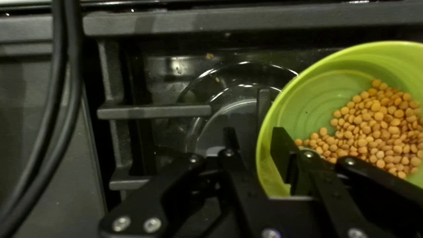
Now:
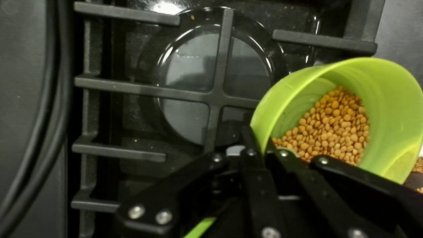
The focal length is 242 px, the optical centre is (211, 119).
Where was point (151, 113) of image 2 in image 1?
hidden
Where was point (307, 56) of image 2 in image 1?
hidden
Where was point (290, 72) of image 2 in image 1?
hidden
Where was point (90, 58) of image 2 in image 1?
[121, 151]
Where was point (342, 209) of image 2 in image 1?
on the gripper
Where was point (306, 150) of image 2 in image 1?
hidden
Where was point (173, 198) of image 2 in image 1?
on the gripper
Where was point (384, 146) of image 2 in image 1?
out of view
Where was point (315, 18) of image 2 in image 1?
hidden
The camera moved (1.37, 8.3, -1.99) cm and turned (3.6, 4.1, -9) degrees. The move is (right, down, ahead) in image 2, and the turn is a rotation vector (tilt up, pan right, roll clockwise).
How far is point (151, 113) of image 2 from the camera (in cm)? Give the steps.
Same point in image 1: hidden, so can't triangulate
Estimated depth ≈ 28.7 cm
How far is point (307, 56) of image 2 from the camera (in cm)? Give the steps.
Same point in image 1: hidden, so can't triangulate
Estimated depth ≈ 26.6 cm
